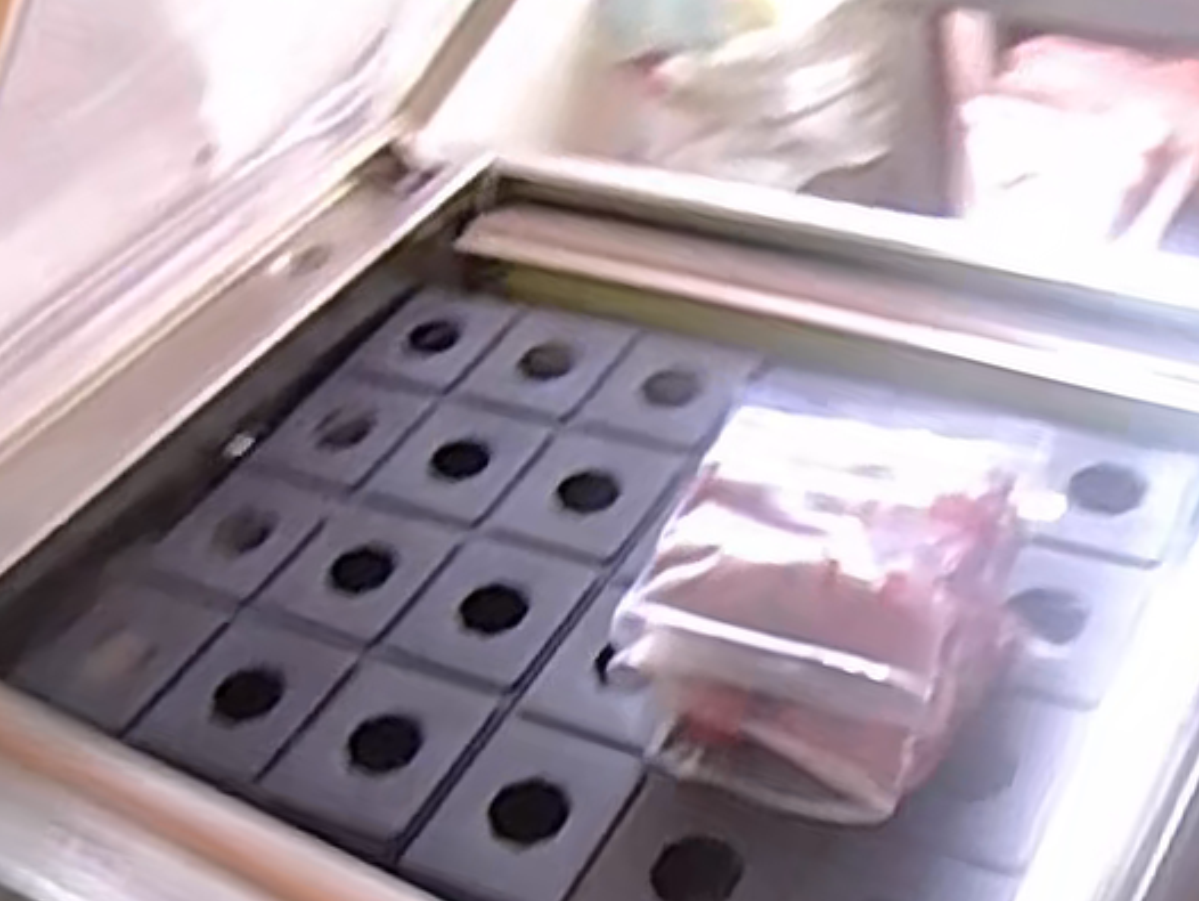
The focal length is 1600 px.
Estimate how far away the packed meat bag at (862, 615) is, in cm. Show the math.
Opposite edges: (885, 422), (751, 802)
True span: about 17.4 cm
Span in pixels = sqrt((885 - 751)^2 + (802 - 422)^2) = 403 px
Depth = focal length * true span / span in pixels = 1600 * 17.4 / 403 = 69.1 cm
